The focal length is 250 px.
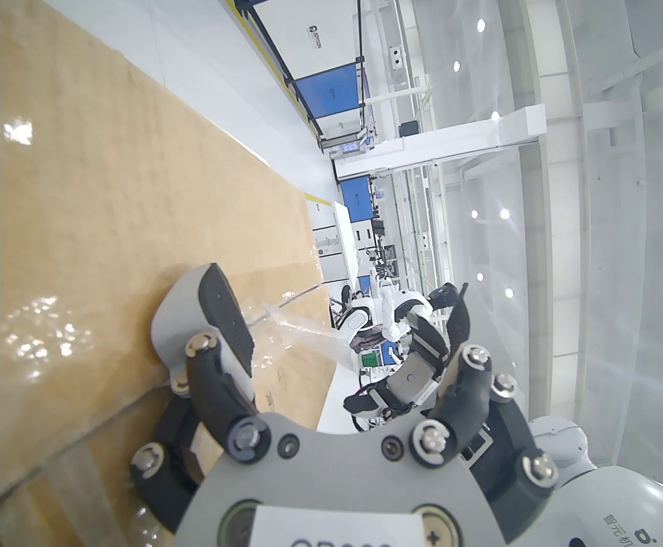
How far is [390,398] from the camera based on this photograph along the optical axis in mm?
275

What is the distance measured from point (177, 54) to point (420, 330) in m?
1.879

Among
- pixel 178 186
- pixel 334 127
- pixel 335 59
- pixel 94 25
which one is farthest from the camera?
pixel 334 127

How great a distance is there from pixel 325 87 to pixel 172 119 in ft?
15.408

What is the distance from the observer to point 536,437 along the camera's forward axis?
479 millimetres

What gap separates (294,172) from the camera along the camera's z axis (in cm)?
329.6

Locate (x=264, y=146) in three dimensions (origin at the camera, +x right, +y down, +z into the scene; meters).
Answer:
(-0.717, -1.239, 2.375)

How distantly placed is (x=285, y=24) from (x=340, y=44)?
749 millimetres

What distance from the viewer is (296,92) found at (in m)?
3.810

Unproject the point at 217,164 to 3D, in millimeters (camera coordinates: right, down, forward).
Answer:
(-69, -62, 138)

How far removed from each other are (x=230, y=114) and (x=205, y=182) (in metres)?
2.133

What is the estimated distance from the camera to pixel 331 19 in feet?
8.234

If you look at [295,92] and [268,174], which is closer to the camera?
[268,174]

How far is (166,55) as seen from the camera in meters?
1.175

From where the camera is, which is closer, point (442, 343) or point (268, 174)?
point (268, 174)

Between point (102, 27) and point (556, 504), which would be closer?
point (556, 504)

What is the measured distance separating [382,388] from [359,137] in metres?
6.627

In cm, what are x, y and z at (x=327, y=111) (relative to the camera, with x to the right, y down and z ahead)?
(-20.0, -306.8, 457.9)

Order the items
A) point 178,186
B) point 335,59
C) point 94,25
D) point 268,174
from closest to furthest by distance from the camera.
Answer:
1. point 178,186
2. point 268,174
3. point 94,25
4. point 335,59

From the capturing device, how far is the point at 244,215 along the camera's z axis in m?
0.165

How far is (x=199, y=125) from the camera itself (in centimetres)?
12.4

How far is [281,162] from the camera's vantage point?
2785 mm

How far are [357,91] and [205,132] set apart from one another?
4.975m
